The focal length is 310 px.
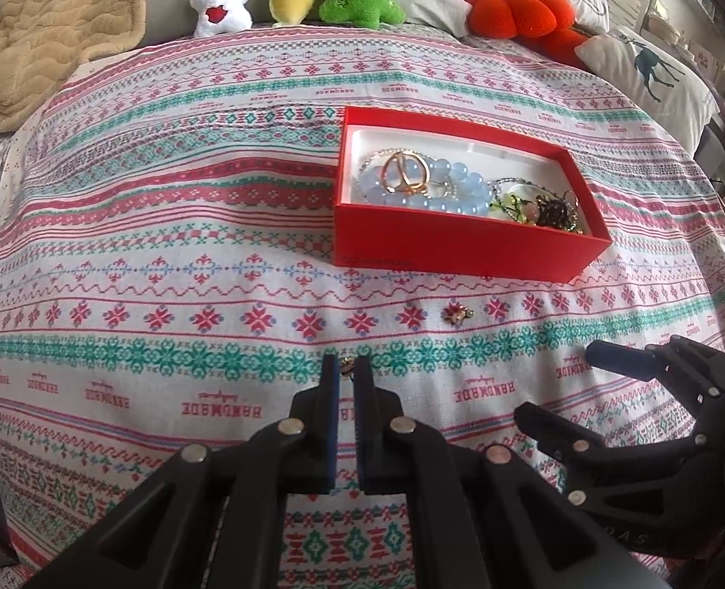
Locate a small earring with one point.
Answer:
[348, 365]

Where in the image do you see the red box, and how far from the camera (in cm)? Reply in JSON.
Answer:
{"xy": [464, 245], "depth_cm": 16.9}

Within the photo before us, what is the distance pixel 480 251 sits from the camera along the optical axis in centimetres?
17.3

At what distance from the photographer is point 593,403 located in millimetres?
154

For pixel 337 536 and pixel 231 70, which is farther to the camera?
pixel 231 70

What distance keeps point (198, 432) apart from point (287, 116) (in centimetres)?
25.4

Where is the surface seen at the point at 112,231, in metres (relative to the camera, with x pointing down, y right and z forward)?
(-0.045, -0.181, 0.170)

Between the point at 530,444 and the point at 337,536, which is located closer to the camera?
the point at 337,536

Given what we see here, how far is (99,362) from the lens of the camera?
0.405 feet

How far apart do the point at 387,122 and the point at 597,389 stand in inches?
9.17

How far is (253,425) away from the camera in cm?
13.5

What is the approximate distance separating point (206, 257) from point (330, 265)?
7.6 centimetres

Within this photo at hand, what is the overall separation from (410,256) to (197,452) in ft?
0.491

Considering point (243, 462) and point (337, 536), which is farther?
point (337, 536)

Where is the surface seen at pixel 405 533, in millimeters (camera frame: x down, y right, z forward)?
(113, 22, 115)

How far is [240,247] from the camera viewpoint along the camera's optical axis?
0.174m

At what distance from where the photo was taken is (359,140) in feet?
0.625

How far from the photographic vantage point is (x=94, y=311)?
133 millimetres

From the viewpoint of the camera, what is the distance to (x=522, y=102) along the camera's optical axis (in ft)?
1.040
